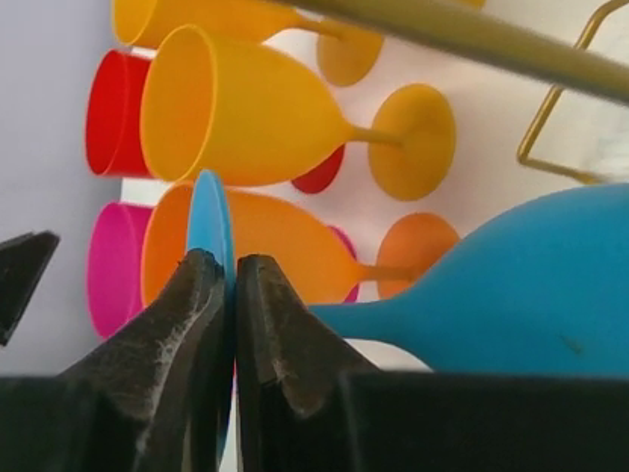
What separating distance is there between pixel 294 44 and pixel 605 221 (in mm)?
392

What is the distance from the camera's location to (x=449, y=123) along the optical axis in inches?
15.62

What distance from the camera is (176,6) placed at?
1.164 feet

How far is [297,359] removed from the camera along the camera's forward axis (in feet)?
0.286

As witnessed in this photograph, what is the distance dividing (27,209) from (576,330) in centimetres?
76.6

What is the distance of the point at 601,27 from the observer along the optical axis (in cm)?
32.6

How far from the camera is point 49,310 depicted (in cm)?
82.4

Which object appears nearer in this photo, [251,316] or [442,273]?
[251,316]

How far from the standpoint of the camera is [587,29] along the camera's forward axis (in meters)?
0.327

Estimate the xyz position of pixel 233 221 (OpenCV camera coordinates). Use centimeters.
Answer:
(-3.7, -0.7, 29.6)

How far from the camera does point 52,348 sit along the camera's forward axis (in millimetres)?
830

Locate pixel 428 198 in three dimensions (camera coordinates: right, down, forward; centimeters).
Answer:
(6.9, -2.3, 40.9)

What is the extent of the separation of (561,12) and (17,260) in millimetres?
375

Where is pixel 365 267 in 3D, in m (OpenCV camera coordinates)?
(0.028, 0.017, 0.387)

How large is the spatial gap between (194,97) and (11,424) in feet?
1.114

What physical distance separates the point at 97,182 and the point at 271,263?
0.778 m

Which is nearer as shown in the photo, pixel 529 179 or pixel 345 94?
pixel 529 179

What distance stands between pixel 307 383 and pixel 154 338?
0.026 metres

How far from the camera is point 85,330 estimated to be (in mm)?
857

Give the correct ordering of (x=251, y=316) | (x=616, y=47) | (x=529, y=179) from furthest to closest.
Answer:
1. (x=529, y=179)
2. (x=616, y=47)
3. (x=251, y=316)

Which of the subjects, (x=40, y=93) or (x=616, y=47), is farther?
(x=40, y=93)

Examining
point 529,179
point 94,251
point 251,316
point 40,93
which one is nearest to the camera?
point 251,316

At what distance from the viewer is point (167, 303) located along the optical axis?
10.8cm
